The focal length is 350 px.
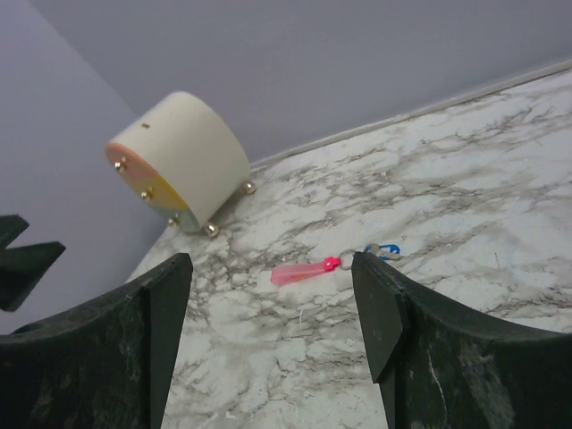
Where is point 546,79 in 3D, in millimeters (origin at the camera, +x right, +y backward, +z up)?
(370, -497, 195)

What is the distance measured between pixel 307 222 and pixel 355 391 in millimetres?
292

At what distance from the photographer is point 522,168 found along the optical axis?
407 mm

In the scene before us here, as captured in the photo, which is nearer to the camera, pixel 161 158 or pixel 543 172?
pixel 543 172

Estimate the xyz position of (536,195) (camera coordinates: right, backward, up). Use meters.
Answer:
(0.265, -0.371, 0.022)

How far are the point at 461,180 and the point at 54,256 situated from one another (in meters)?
0.477

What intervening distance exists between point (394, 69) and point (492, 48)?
0.151 m

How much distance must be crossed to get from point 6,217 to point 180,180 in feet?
1.178

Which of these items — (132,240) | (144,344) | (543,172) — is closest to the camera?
(144,344)

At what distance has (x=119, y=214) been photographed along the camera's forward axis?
85.8cm

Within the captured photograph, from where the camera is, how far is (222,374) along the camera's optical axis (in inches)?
17.15

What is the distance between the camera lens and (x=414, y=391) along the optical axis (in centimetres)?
8.4

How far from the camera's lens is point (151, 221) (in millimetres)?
919

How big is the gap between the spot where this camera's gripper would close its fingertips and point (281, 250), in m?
0.407

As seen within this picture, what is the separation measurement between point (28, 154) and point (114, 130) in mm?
205

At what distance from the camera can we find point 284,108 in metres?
0.760

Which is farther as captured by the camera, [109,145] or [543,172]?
[109,145]

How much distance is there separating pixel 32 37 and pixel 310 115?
2.090 feet

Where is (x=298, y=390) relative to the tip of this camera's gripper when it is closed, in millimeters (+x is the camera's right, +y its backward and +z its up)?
(18, -213, -161)

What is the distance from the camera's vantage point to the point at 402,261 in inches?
16.05

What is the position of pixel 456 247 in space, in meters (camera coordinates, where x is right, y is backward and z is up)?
(0.183, -0.381, -0.034)

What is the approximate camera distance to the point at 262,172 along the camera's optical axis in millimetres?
823

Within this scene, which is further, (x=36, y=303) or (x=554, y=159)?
(x=36, y=303)

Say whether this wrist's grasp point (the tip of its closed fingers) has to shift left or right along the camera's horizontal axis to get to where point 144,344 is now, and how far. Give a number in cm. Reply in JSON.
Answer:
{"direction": "left", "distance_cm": 3.3}

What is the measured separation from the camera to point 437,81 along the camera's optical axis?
0.607 m

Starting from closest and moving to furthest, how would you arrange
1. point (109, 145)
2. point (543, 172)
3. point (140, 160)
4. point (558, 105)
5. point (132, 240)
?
1. point (543, 172)
2. point (558, 105)
3. point (140, 160)
4. point (109, 145)
5. point (132, 240)

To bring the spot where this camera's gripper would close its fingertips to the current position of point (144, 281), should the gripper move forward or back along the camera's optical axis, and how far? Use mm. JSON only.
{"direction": "back", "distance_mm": 39}
